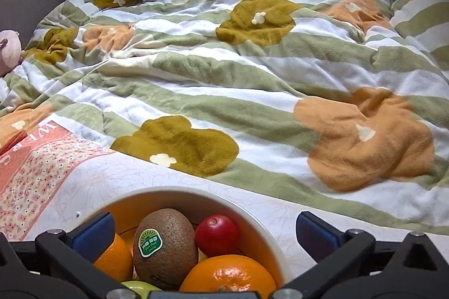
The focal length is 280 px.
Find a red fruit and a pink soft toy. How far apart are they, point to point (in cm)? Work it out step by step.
Red fruit: pixel (216, 234), depth ~ 18.5 cm
Pink soft toy: pixel (1, 54), depth ~ 86.9 cm
Offset across the image ~ 91.2 cm
Depth offset = 86.9 - 18.5 = 68.4 cm
Distance = sqrt(offset across the image**2 + depth offset**2) = sqrt(91.2**2 + 68.4**2) = 114.0 cm
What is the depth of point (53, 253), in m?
0.073
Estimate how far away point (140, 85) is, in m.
0.764
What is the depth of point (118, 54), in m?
0.901
